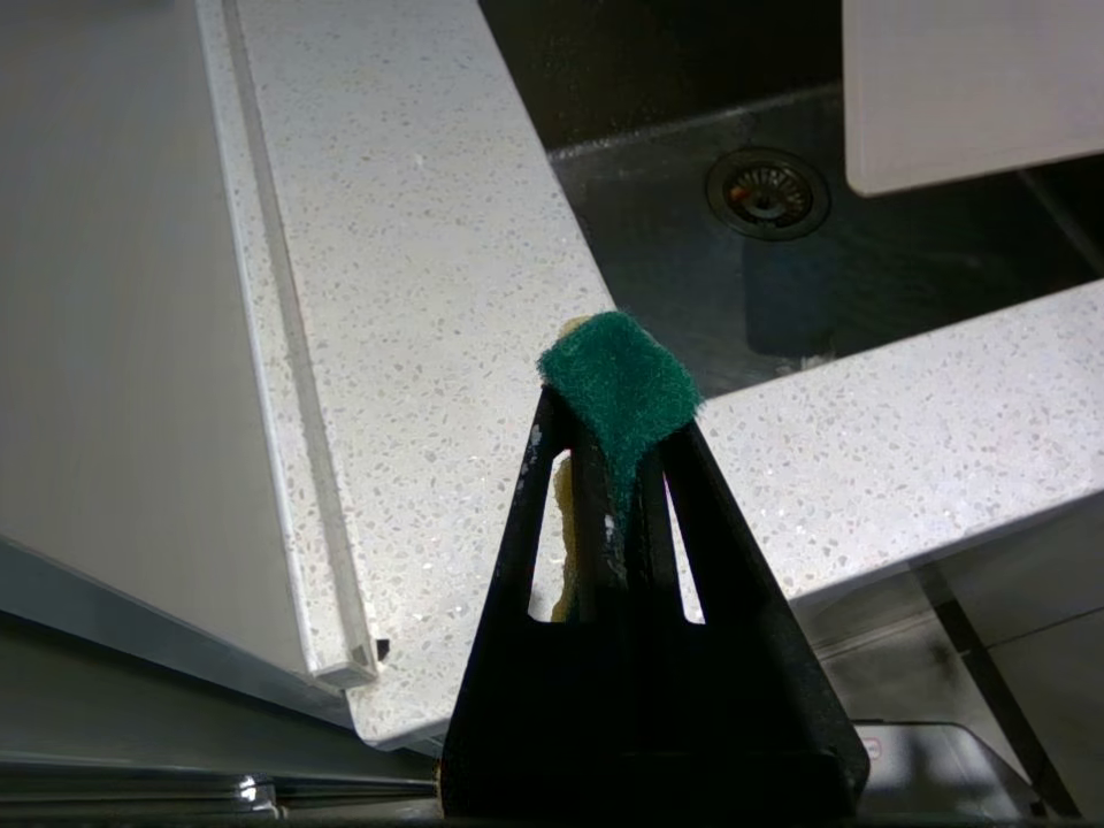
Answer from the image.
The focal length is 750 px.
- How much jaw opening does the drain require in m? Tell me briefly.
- 0.115 meters or so.
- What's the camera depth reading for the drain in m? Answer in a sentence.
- Its depth is about 0.718 meters.
